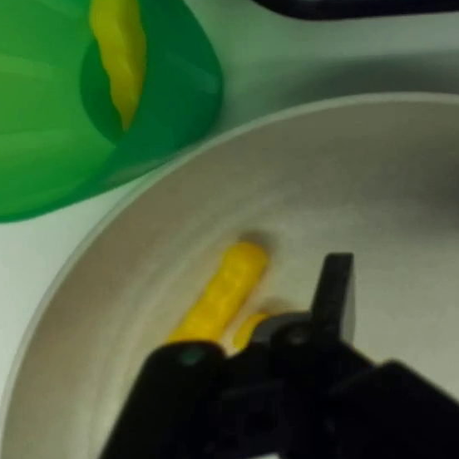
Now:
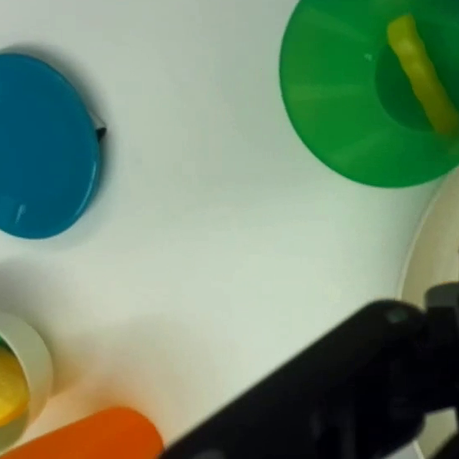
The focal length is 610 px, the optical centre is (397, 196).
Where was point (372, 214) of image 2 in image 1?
[36, 240]
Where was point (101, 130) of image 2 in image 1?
out of view
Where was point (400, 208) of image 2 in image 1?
[74, 241]
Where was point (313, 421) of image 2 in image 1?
on the gripper
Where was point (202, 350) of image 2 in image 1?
out of view
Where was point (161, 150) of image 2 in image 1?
out of view
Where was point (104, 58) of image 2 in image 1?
out of view
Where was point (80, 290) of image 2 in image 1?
out of view
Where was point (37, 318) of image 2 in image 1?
out of view
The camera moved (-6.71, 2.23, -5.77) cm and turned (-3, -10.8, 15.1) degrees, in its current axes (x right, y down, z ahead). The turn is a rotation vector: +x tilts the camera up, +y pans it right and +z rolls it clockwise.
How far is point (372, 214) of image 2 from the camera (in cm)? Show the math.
Match in image 1: (36, 240)
Lens distortion: small
Without the rotation = (36, 240) rotated by (3, 10.8, -15.1) degrees = (195, 276)
Disparity in x = 195 - 372 = -177 px
Pixels from centre = 195 - 397 = -202 px
Depth = (focal length × move right - pixels from centre × move ahead) / disparity = (610 × (-6.71) - (-202) × (-5.77)) / (-177) = (-4093.1 - 1165.54) / (-177) = -5258.64 / (-177) = 29.7 cm
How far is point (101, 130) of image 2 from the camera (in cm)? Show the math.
Match in image 1: out of view, so can't triangulate
Estimated depth ≈ 32.0 cm
